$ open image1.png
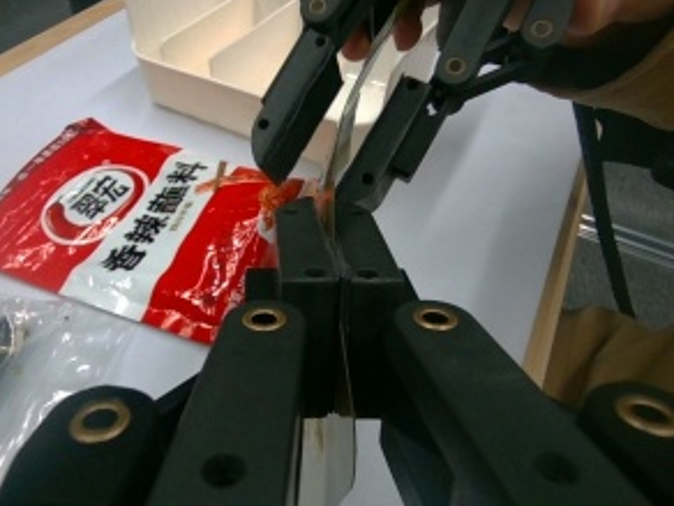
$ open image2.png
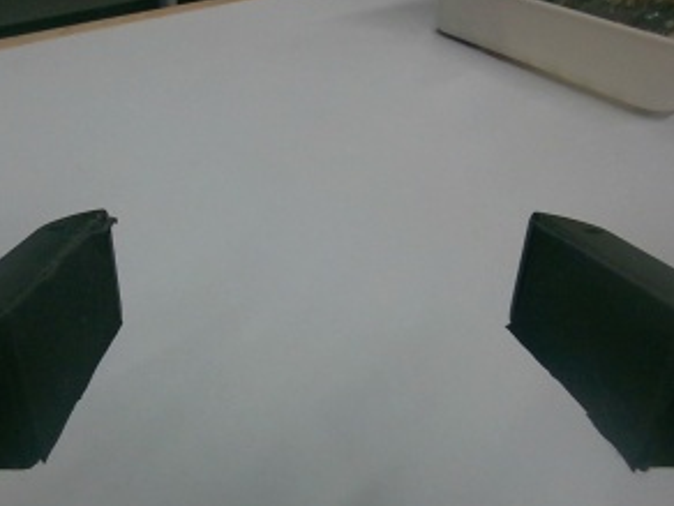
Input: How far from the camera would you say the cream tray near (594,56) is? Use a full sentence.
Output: Judging by eye, the cream tray near (594,56) is 38.5 centimetres from the camera.
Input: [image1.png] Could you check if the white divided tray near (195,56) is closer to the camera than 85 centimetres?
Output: yes
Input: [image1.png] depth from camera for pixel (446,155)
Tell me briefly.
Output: Measured from the camera, pixel (446,155) is 41.3 centimetres away.
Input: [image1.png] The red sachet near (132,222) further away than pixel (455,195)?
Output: no
